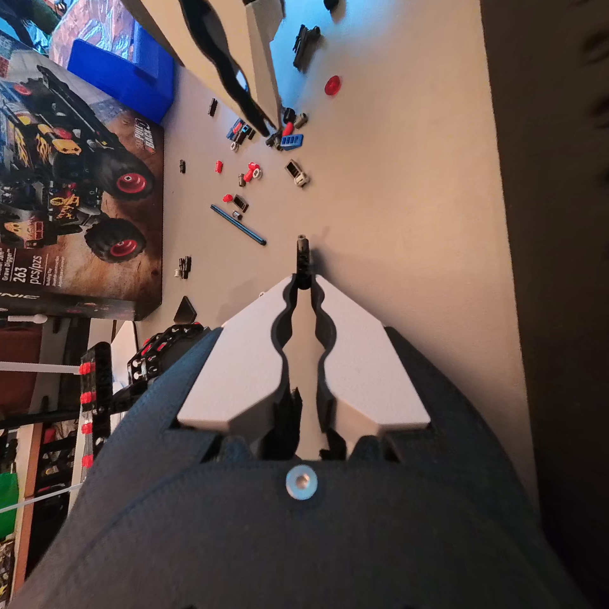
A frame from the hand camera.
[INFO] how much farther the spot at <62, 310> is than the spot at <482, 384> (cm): 17.2
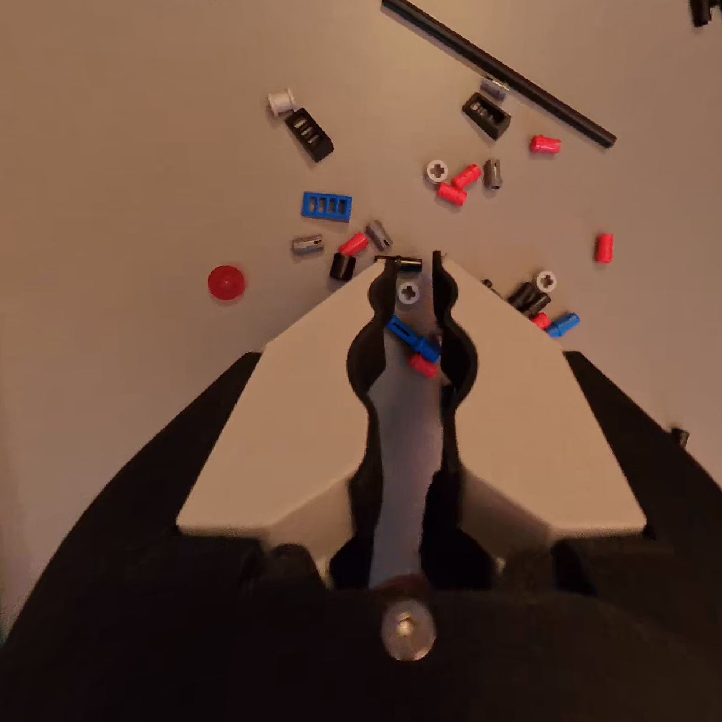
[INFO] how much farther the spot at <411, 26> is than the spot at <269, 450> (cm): 7.3
